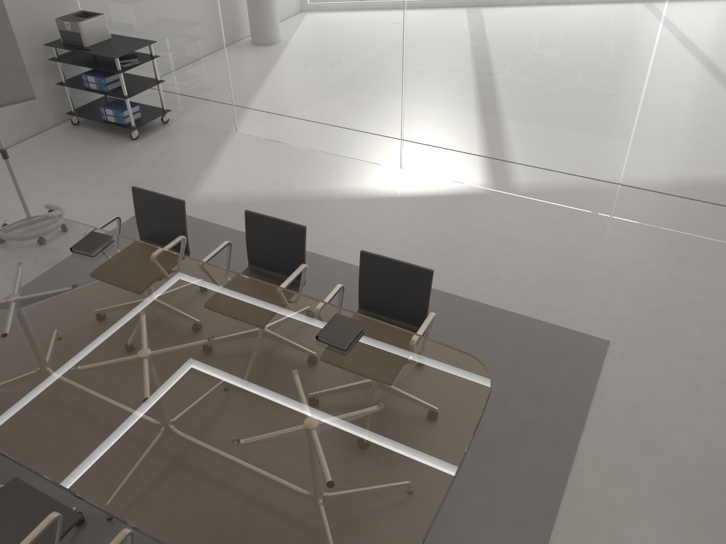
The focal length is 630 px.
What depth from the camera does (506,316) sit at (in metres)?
4.15

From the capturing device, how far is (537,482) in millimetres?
3138

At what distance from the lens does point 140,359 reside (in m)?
2.86

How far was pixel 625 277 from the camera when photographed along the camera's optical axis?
4.47 metres

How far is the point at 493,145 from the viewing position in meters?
5.25

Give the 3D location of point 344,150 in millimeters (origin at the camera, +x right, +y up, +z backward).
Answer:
(-173, 1162, -6007)

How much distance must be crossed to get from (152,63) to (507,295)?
14.9ft

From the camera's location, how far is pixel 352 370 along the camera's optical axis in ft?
9.14

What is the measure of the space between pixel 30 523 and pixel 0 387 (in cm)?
60

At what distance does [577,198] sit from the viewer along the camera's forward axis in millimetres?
5159

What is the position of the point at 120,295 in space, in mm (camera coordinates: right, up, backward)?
(-1250, -122, -3238)

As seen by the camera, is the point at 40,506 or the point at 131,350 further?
the point at 131,350

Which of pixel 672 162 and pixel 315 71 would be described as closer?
pixel 672 162

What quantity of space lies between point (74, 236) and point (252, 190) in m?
2.07

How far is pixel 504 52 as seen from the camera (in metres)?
4.79

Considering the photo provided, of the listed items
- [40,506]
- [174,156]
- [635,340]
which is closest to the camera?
[40,506]

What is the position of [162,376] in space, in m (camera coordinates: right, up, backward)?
(-0.88, -0.46, -2.78)

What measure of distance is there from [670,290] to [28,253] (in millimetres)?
4097

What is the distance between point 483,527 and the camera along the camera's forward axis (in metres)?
2.95

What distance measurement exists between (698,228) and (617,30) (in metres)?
1.63

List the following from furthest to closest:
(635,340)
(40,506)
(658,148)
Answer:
(658,148)
(635,340)
(40,506)

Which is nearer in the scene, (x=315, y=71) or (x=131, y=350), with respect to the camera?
(x=131, y=350)

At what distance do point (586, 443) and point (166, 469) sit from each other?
2.15 metres
